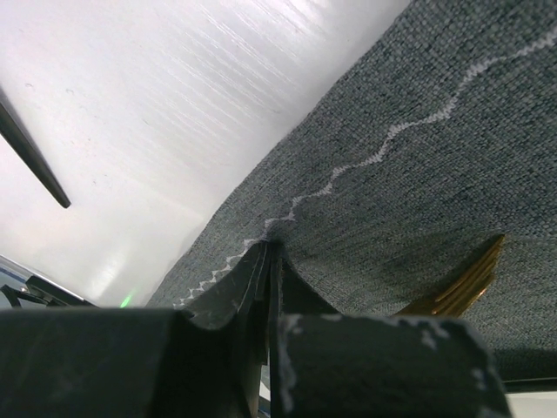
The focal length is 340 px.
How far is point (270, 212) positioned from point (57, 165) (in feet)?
0.378

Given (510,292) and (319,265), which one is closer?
(510,292)

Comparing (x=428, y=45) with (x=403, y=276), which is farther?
(x=403, y=276)

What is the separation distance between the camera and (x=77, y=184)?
0.569 feet

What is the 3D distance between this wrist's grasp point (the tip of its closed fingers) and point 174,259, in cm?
7.5

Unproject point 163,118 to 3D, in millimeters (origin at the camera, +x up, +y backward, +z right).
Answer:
(31, -113, -40)

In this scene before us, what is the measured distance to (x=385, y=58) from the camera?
7.3 cm

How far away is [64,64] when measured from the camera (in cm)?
11.2

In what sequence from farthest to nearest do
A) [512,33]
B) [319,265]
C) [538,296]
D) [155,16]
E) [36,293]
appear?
[36,293] > [319,265] > [538,296] > [155,16] > [512,33]

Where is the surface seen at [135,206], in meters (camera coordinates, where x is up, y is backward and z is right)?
(0.003, -0.167, -0.072)

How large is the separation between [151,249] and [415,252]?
5.82 inches

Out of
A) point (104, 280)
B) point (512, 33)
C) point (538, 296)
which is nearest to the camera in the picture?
point (512, 33)

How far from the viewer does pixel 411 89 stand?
0.076 metres

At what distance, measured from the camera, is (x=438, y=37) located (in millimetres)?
66

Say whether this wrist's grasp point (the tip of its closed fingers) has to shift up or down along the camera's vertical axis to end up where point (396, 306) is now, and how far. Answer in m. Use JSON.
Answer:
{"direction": "down", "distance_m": 0.024}

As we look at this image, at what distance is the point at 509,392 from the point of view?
13.7 centimetres

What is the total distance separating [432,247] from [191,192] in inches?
3.67

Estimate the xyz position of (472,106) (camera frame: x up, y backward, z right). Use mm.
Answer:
(23, -74, 41)

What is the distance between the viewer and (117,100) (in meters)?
0.115

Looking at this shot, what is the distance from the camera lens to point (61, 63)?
0.368 feet

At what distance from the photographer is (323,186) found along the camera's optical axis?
0.108m

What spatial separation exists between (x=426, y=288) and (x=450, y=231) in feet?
0.115

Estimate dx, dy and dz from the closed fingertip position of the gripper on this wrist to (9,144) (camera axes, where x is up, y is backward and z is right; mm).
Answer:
(50, -20, -133)

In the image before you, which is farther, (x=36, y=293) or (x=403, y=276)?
(x=36, y=293)

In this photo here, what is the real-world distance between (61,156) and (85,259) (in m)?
0.135

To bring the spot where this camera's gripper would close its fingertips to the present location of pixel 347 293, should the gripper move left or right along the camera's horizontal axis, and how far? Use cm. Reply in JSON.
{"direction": "right", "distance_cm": 3.4}

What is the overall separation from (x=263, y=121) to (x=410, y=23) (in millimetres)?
46
